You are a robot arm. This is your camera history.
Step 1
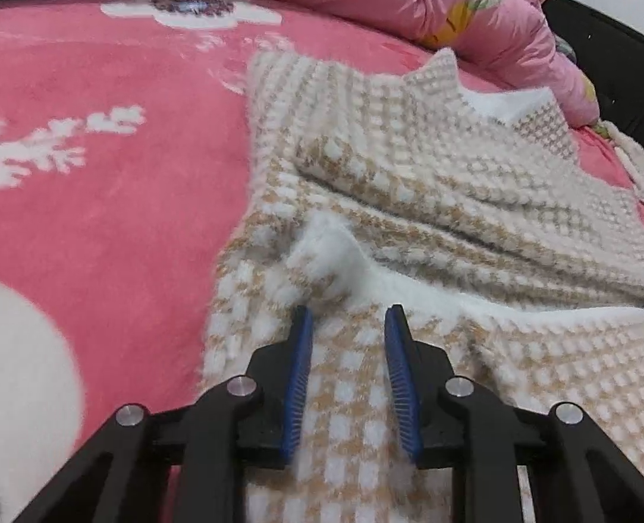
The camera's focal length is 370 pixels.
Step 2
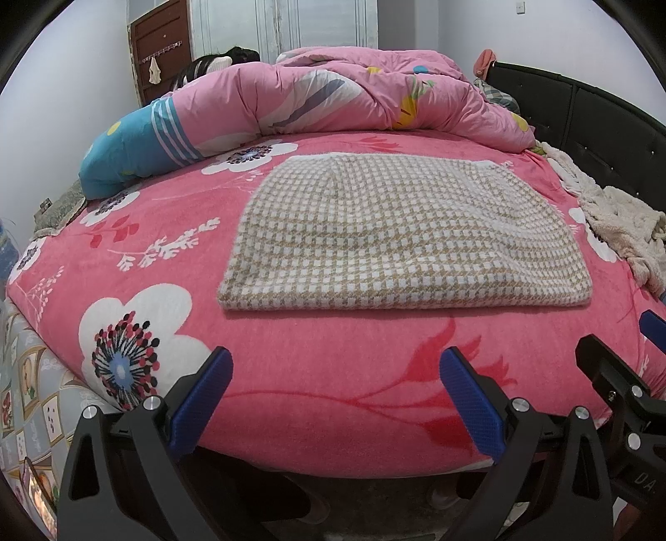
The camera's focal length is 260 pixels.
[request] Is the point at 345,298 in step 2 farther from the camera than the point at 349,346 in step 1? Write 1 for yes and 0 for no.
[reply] 1
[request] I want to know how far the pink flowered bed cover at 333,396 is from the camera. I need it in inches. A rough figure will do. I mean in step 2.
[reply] 7 inches.
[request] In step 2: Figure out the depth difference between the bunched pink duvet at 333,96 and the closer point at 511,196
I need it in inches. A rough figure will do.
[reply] 11 inches.
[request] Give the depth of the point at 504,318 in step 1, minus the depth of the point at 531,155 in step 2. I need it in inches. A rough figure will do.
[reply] -17 inches.
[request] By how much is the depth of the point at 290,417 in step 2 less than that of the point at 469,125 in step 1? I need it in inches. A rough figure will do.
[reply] 3 inches.
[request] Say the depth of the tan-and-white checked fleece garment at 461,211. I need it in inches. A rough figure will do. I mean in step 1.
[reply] 7 inches.
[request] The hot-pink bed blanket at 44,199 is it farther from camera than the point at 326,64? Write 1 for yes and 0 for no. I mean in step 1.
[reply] 0
